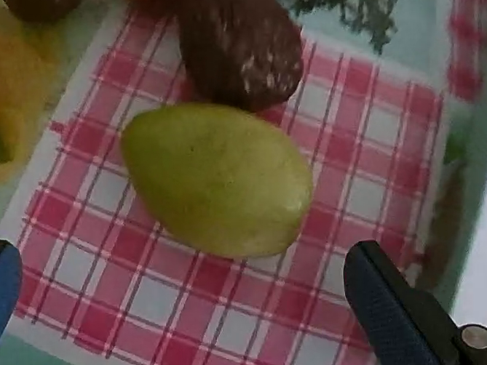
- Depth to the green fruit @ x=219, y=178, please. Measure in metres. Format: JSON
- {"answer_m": 0.103}
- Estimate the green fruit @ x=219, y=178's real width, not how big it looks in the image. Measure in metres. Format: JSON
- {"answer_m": 0.049}
